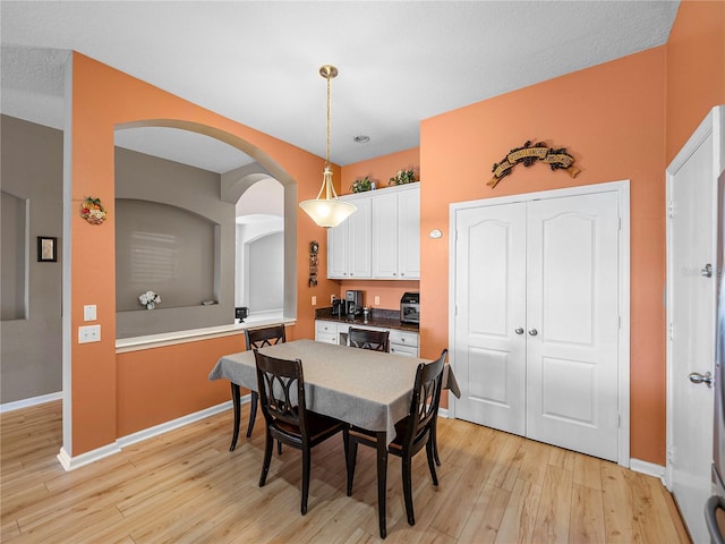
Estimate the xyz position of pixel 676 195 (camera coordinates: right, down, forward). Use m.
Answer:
(1.96, -0.48, 2.02)

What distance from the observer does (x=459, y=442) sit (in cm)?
270

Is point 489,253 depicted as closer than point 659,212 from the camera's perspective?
No

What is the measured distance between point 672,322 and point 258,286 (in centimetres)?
795

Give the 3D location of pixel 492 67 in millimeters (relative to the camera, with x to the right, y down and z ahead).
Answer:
(998, -1574, 2502)

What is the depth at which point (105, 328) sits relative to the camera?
2.48 metres

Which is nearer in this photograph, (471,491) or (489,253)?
(471,491)

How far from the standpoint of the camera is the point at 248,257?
8289mm

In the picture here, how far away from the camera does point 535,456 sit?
2498 millimetres

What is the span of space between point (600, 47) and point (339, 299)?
3.58 meters

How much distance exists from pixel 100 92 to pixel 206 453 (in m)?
2.86

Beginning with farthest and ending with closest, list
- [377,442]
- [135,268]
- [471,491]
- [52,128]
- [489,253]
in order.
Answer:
[135,268], [52,128], [489,253], [471,491], [377,442]

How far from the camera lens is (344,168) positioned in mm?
4680

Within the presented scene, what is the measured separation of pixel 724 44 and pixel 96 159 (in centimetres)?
361

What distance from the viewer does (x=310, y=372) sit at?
2145 mm

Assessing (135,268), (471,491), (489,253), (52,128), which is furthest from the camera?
(135,268)

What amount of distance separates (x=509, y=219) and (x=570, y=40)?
1.28 m

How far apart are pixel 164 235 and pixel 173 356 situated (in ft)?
8.27

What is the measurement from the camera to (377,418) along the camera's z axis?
5.50ft

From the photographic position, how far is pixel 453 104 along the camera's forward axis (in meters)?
3.06

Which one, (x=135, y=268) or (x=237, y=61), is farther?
(x=135, y=268)

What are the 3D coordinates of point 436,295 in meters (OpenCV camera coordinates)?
(0.74, 0.23, 3.25)

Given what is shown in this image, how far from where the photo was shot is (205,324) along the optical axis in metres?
5.05
